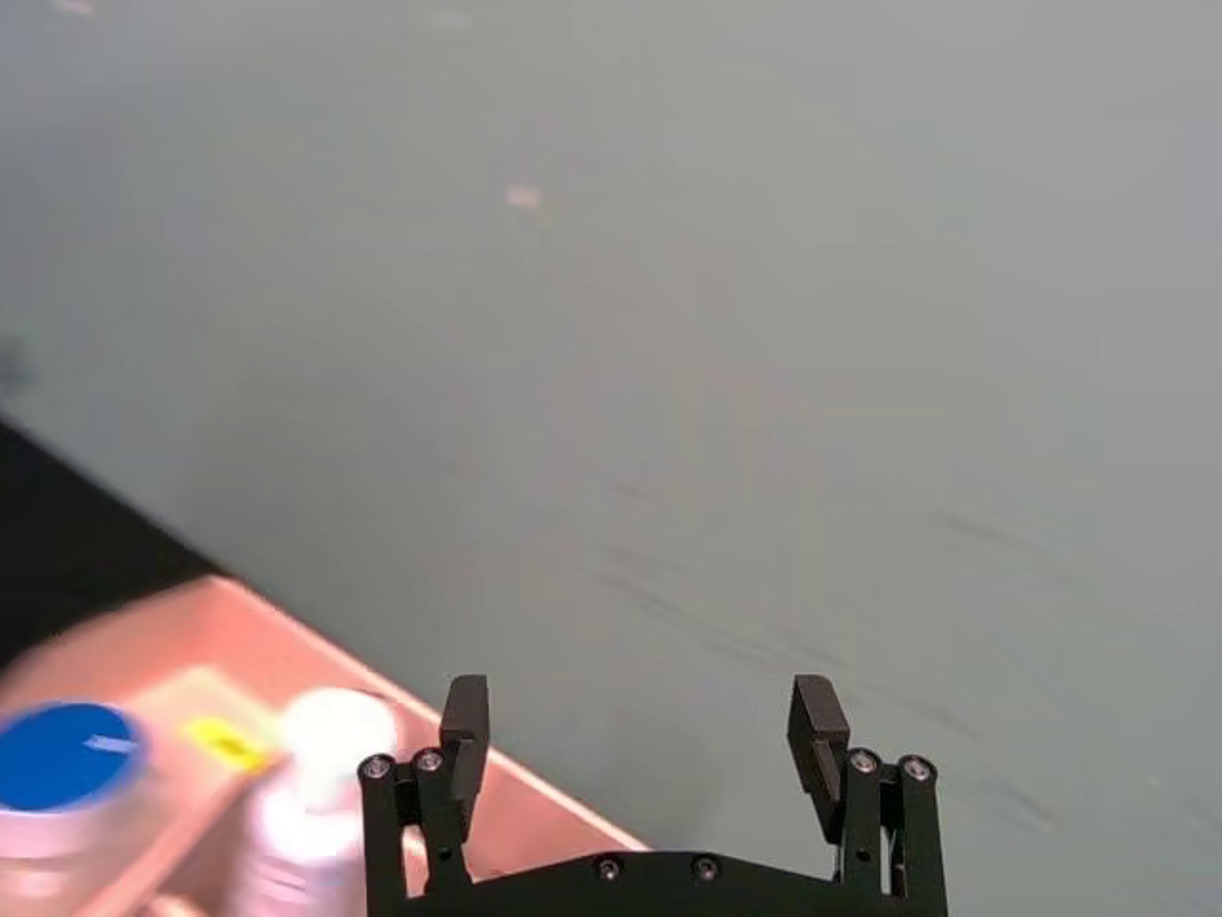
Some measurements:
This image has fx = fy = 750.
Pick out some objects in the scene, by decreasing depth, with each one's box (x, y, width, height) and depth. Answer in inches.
jar with blue lid: [0, 701, 149, 216], 10.1 in
white capped bottle: [227, 688, 170, 229], 9.7 in

